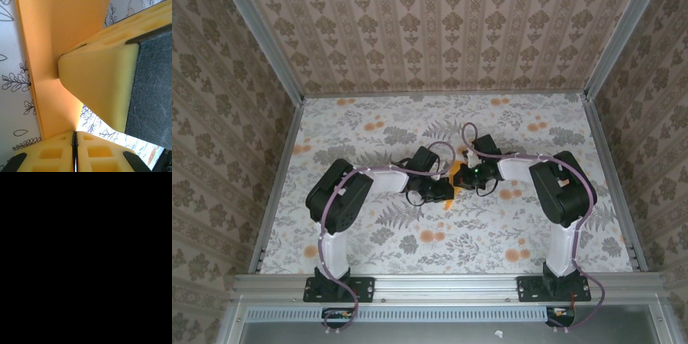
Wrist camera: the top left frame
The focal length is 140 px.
**Question:** Compute the distance between the fingertips and the paper at (53, 53). Give it in inches. Leave out the unit.
**Answer:** 2.3

